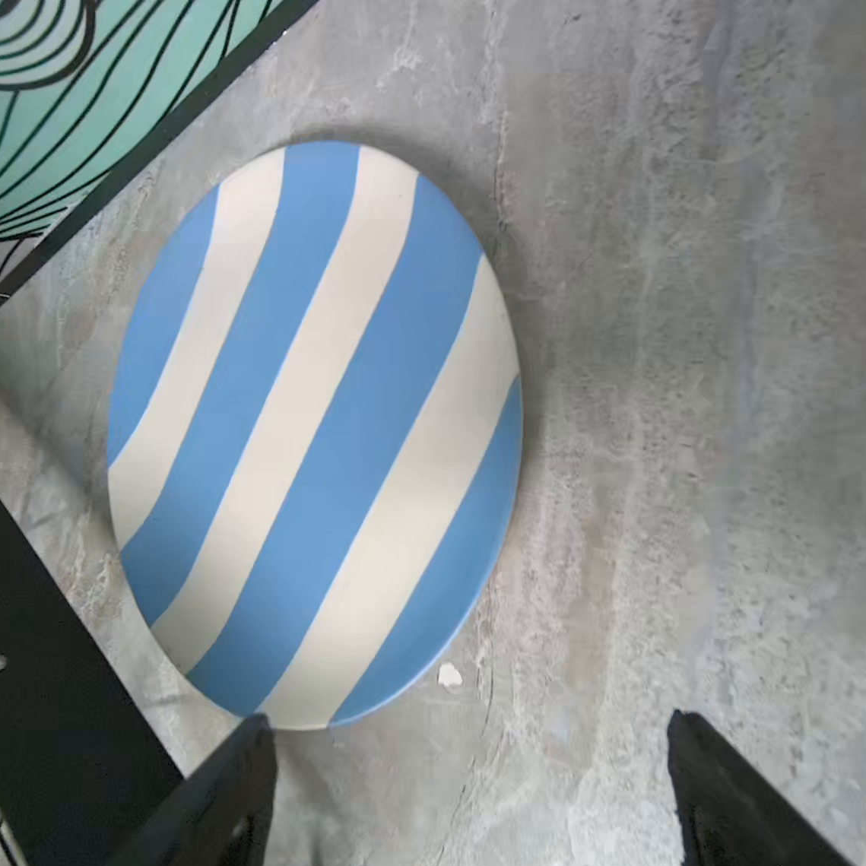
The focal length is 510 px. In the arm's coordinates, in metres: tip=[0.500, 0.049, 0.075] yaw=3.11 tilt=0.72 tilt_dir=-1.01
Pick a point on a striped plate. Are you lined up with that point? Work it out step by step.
Striped plate: pixel (318, 410)
Where the gripper would land if lowered straight down: (558, 655)
Error right in the image ≈ -0.090 m
Error up in the image ≈ 0.075 m
Image right, in the arm's axes = (cos(yaw), sin(yaw)) = (cos(3.11), sin(3.11)) = (-1.000, 0.032)
Image up, in the arm's axes = (-sin(yaw), cos(yaw)) = (-0.032, -1.000)
Move = error right · image right + error up · image up = -0.090 · (-1.000, 0.032) + 0.075 · (-0.032, -1.000) = (0.088, -0.078) m
Target = tip + move = (0.500, 0.049) + (0.088, -0.078) = (0.588, -0.029) m
Length of the move = √(0.088² + (-0.078)²) = 0.118 m
Lined up (within 0.02 m)? 0.118 ≥ 0.02, so no
